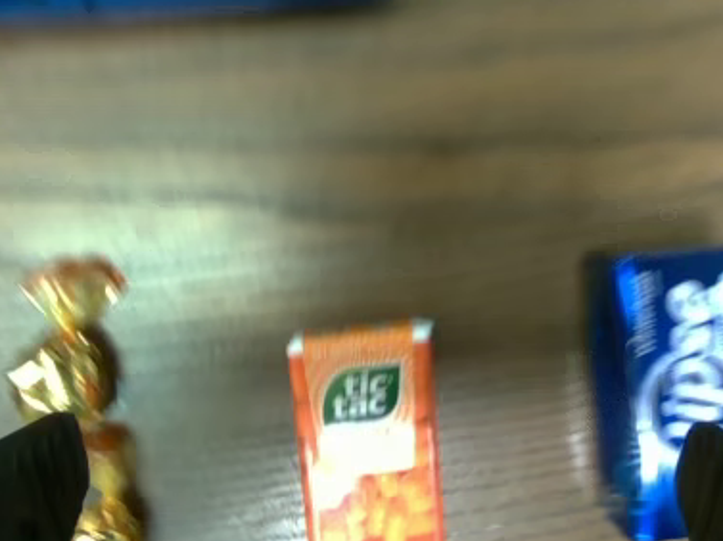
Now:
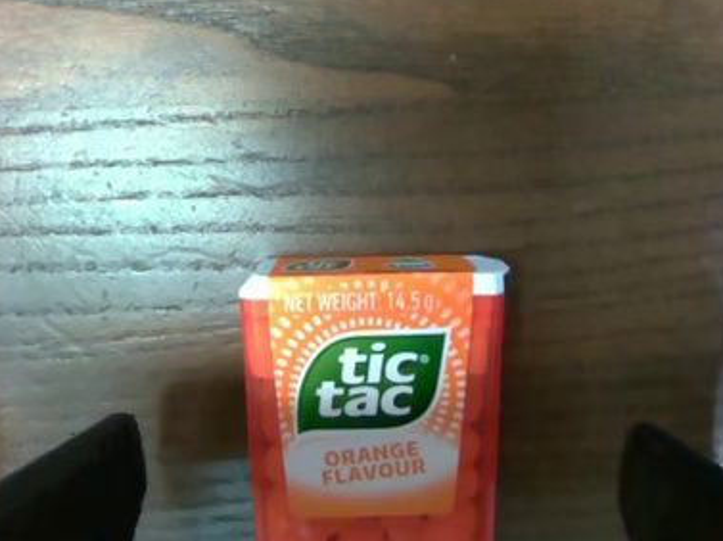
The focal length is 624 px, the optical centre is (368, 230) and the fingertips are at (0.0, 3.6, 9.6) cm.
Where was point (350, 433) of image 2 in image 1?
[353, 425]
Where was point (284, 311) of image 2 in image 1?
[311, 359]
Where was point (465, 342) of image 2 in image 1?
[412, 368]
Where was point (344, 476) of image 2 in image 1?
[351, 452]
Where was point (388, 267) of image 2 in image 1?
[366, 329]
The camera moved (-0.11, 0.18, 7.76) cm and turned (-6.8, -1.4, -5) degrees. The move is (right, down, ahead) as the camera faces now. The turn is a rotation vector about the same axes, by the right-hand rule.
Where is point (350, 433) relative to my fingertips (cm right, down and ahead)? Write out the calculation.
In image 1: (353, 425)
Lens distortion: small
With the camera's turn undone = (353, 425) rotated by (6.8, 1.4, 5) degrees = (355, 345)
Disparity in y = 345 - 433 = -88 px
Pixels from centre = 345 - 230 = 115 px
Depth = (focal length * move down - pixels from centre * move ahead) / disparity = (624 * 0.18 - 115 * 7.76) / (-88) = (112.32 - 892.4) / (-88) = -780.08 / (-88) = 8.9 cm
Right of the camera = (x - centre x) * depth / focal length = (350 - 368) * 8.9 / 624 = -0.3 cm
Down from the camera = (y - centre y) * depth / focal length = (433 - 230) * 8.9 / 624 = 2.9 cm
Offset = (right, down, depth) - fingertips = (-0.3, 2.9, 8.9) - (0.0, 3.6, 9.6) = (-0.3, -0.7, -0.7) cm
Between the fingers? yes
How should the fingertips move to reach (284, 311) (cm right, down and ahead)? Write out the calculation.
In image 1: (311, 359)
Lens distortion: small
With the camera's turn undone = (311, 359) rotated by (6.8, 1.4, 5) degrees = (320, 279)
Disparity in x = 320 - 284 = 36 px
Pixels from centre = 320 - 368 = -48 px
Depth = (focal length * move right - pixels from centre * move ahead) / disparity = (624 * (-0.11) - (-48) * 7.76) / 36 = (-68.64 - (-372.48)) / 36 = 303.84 / 36 = 8.4 cm
Right of the camera = (x - centre x) * depth / focal length = (284 - 368) * 8.4 / 624 = -1.1 cm
Down from the camera = (y - centre y) * depth / focal length = (311 - 230) * 8.4 / 624 = 1.1 cm
Offset = (right, down, depth) - fingertips = (-1.1, 1.1, 8.4) - (0.0, 3.6, 9.6) = (-1.1, -2.5, -1.2) cm
Between the fingers? no
